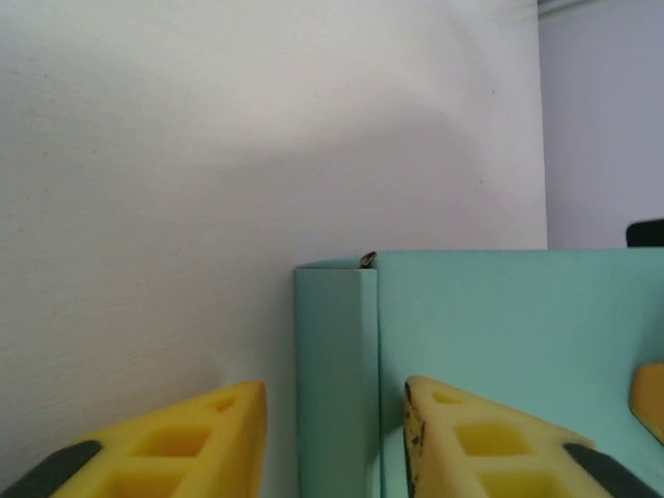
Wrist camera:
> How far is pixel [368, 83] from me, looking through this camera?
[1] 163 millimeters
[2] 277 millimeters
[1]
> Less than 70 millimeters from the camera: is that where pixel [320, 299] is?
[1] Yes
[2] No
[2]
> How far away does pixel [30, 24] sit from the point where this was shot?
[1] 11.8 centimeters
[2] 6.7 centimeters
[2]
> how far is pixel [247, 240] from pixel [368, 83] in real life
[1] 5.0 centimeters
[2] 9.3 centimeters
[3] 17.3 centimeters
[2]
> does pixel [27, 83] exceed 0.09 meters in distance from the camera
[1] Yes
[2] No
[2]
